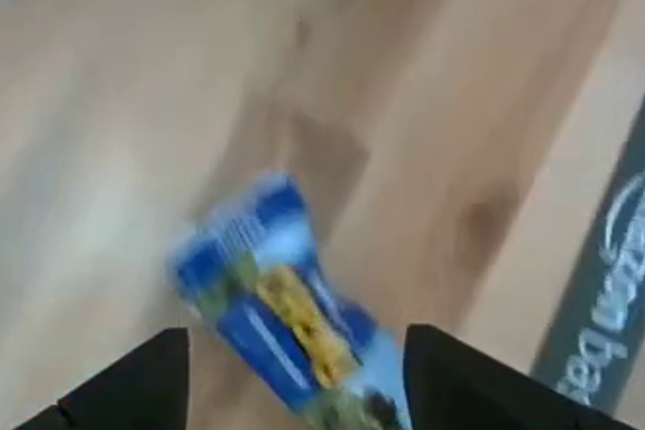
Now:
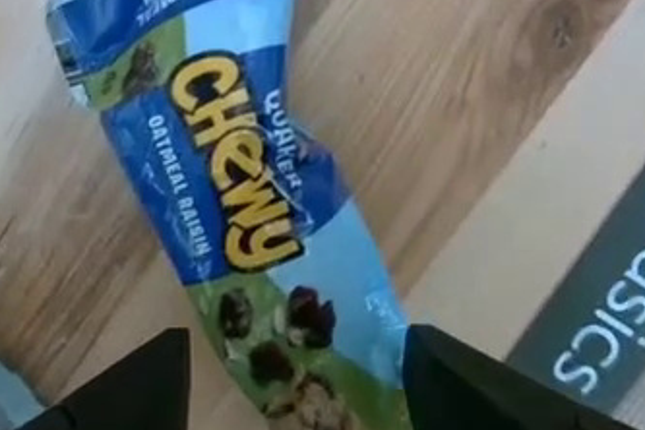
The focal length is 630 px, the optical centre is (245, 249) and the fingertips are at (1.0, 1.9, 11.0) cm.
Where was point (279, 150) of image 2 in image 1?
[329, 309]
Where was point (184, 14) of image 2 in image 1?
[252, 251]
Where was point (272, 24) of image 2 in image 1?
[304, 238]
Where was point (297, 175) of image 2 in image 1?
[343, 320]
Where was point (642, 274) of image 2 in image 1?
[576, 376]
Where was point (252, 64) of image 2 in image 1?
[300, 264]
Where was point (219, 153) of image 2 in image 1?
[296, 322]
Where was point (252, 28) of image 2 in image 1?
[294, 244]
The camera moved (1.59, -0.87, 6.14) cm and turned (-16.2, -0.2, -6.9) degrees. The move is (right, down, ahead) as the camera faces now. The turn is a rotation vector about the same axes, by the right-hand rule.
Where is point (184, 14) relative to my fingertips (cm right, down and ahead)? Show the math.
In image 1: (252, 251)
Lens distortion: small
With the camera's turn undone = (252, 251) rotated by (16.2, 0.2, 6.9) degrees = (265, 70)
Parallax in x = 265 - 184 = 81 px
Pixels from centre = 265 - 245 = 20 px
Depth = (focal length × move right - pixels from centre × move ahead) / parallax = (630 × 1.59 - 20 × 6.14) / 81 = (1001.7 - 122.8) / 81 = 878.9 / 81 = 10.9 cm
Right of the camera = (x - centre x) × depth / focal length = (184 - 245) × 10.9 / 630 = -1.1 cm
Down from the camera = (y - centre y) × depth / focal length = (14 - 249) × 10.9 / 630 = -4.1 cm
From the fingertips = (right, down, depth) - fingertips = (-1.1, -4.1, 10.9) - (1.0, 1.9, 11.0) = (-2.1, -6.0, -0.1) cm
Would the fingertips close on that exact spot? no
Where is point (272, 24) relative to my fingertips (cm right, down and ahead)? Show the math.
In image 1: (304, 238)
Lens distortion: small
With the camera's turn undone = (304, 238) rotated by (16.2, 0.2, 6.9) degrees = (321, 62)
Parallax in x = 321 - 272 = 49 px
Pixels from centre = 321 - 245 = 76 px
Depth = (focal length × move right - pixels from centre × move ahead) / parallax = (630 × 1.59 - 76 × 6.14) / 49 = (1001.7 - 466.64) / 49 = 535.06 / 49 = 10.9 cm
Right of the camera = (x - centre x) × depth / focal length = (272 - 245) × 10.9 / 630 = 0.5 cm
Down from the camera = (y - centre y) × depth / focal length = (24 - 249) × 10.9 / 630 = -3.9 cm
From the fingertips = (right, down, depth) - fingertips = (0.5, -3.9, 10.9) - (1.0, 1.9, 11.0) = (-0.5, -5.8, -0.1) cm
Would the fingertips close on that exact spot? no
